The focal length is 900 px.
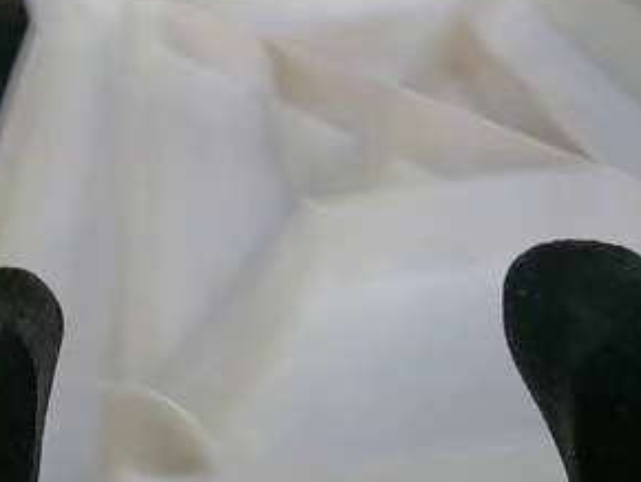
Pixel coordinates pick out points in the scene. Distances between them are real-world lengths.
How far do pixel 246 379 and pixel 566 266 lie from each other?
0.169 m

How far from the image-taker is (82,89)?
404 mm

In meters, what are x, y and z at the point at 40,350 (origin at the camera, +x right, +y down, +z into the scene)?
(-0.029, 0.012, 0.093)

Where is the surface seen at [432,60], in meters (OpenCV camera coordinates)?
(0.053, -0.086, 0.431)

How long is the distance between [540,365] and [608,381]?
0.52 inches

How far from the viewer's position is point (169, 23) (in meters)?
0.474

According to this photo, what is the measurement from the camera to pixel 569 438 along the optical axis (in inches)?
3.60

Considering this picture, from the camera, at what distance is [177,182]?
346 millimetres

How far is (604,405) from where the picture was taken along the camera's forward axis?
0.084 meters

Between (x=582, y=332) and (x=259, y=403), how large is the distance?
17.0 cm

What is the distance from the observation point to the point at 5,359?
3.22 inches

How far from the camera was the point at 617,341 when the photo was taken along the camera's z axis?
0.082 metres

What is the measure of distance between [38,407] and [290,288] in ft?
0.628

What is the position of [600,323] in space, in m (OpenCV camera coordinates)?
(0.025, 0.007, 0.085)

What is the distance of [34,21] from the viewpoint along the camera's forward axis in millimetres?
502

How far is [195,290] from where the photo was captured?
289 mm
